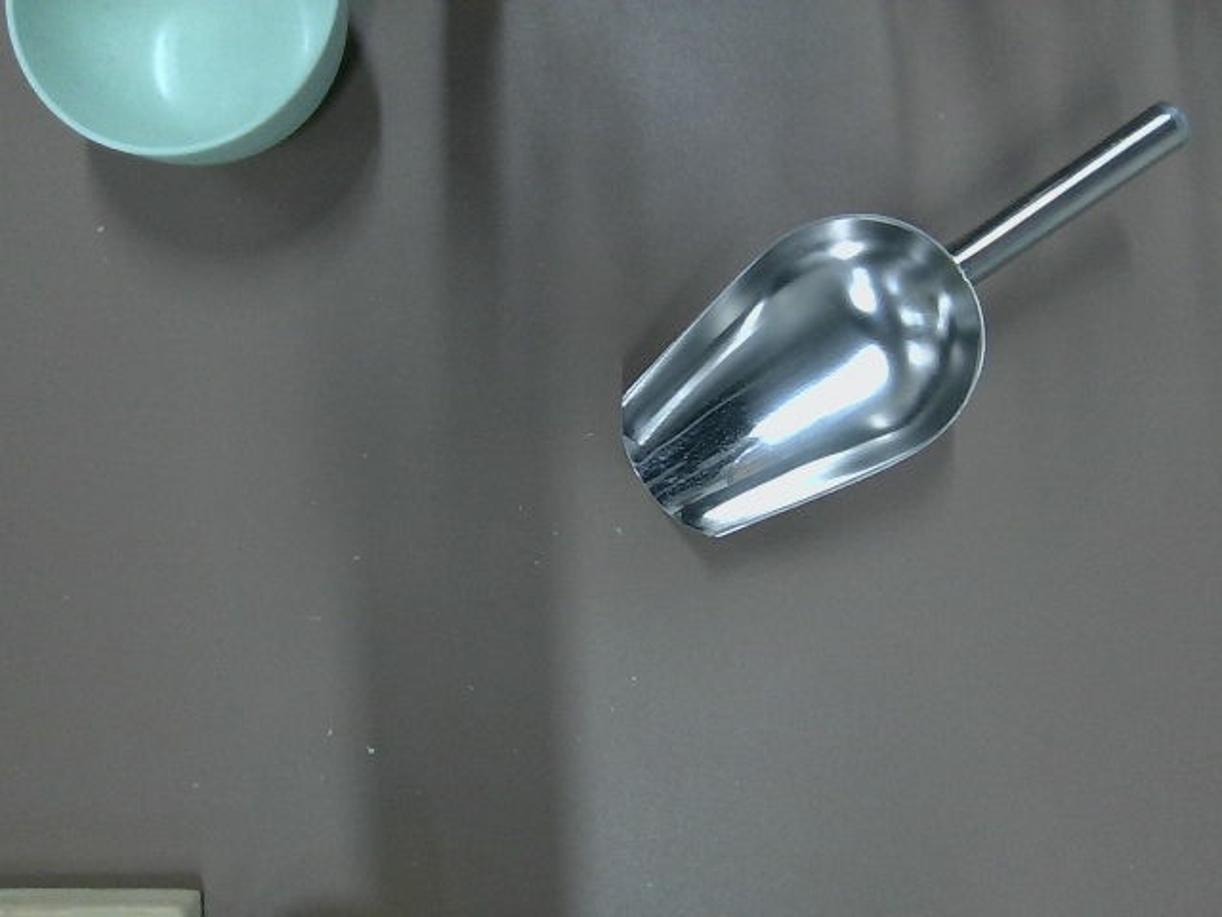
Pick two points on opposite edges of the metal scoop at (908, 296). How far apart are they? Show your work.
Actual size ≈ 8.2 cm
Edge pixels: (831, 219), (981, 369)
Size in pixels = √((981 - 831)² + (369 - 219)²) = 212 px
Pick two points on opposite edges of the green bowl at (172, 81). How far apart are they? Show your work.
Actual size ≈ 11.6 cm
Edge pixels: (29, 82), (331, 82)
Size in pixels = 331 - 29 = 302 px
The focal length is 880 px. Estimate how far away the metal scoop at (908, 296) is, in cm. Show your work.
Depth = focal length · actual size / size in pixels = 880 · 8.2 / 212 = 34.0 cm
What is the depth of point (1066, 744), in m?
0.37
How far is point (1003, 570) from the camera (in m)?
0.37
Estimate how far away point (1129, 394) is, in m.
0.37
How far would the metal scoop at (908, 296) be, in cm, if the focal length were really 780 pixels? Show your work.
Depth = focal length · actual size / size in pixels = 780 · 8.2 / 212 = 30.2 cm
